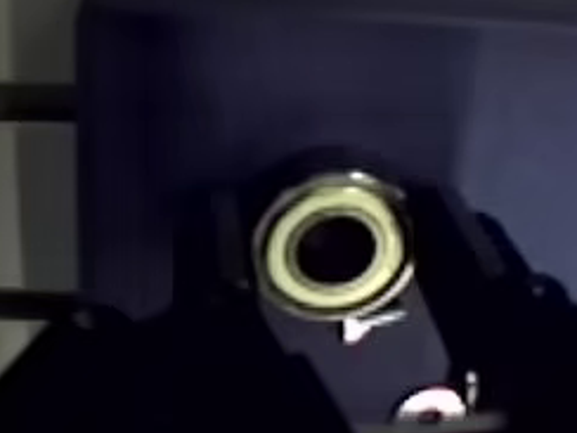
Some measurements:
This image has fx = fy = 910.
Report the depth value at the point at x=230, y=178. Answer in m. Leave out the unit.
0.178
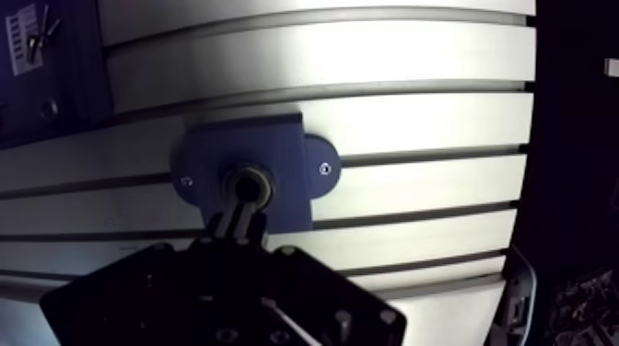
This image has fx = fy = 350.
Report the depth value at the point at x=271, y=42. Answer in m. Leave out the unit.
0.209
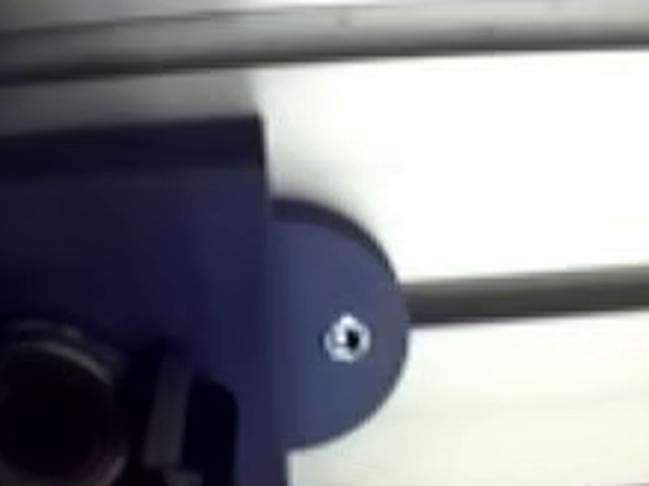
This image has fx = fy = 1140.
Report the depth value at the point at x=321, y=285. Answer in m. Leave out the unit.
0.191
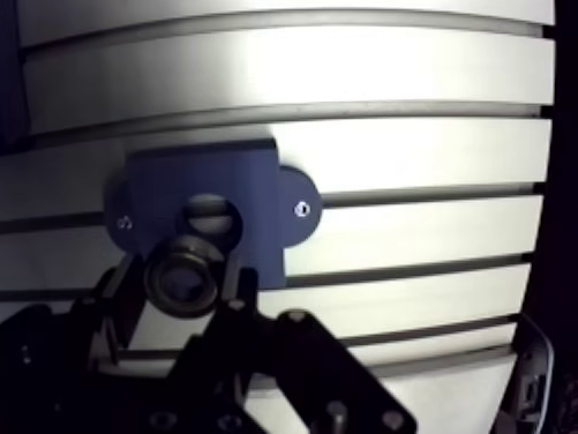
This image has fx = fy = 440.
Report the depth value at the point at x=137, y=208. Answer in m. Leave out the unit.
0.210
